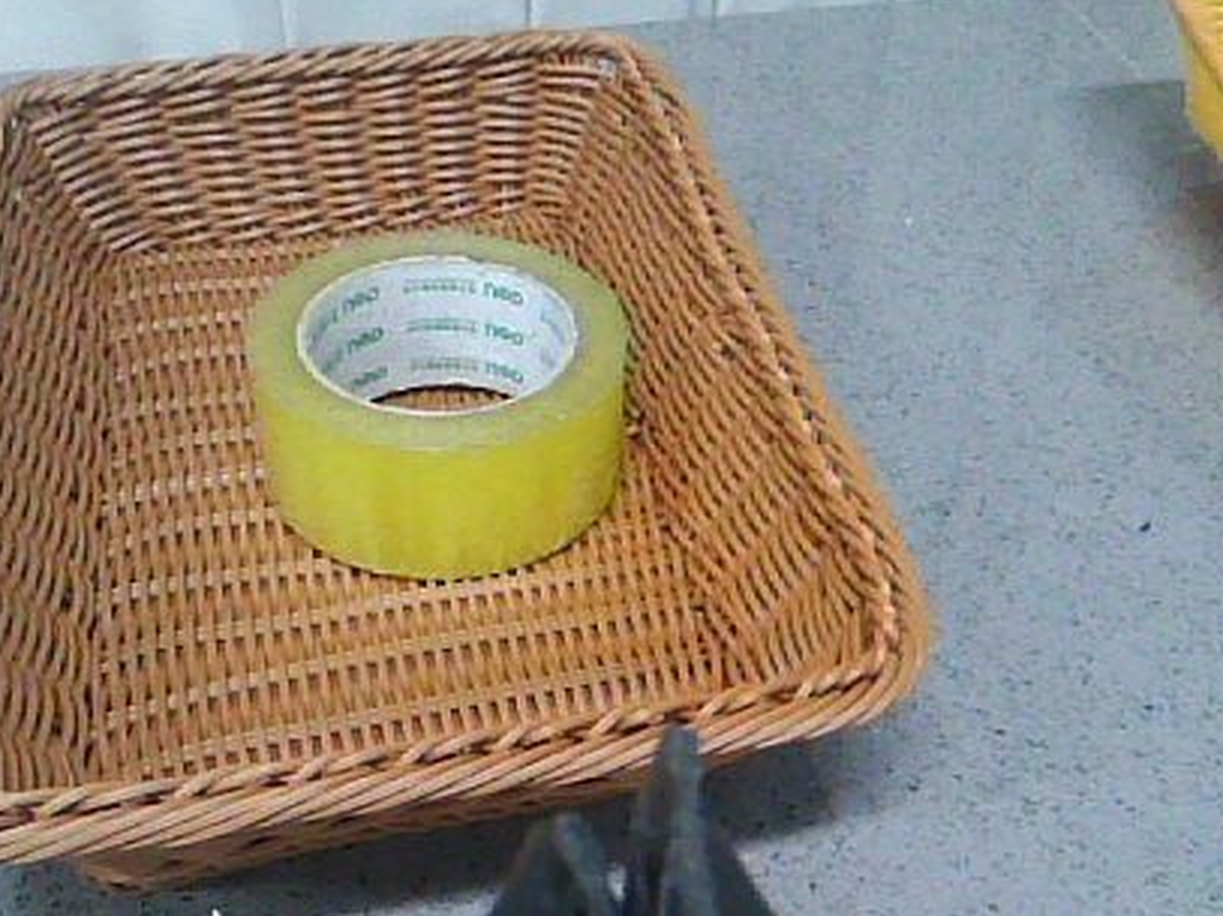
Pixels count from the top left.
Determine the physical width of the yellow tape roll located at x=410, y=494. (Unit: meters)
0.102 m
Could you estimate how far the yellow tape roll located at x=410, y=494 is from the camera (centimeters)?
40.3 cm
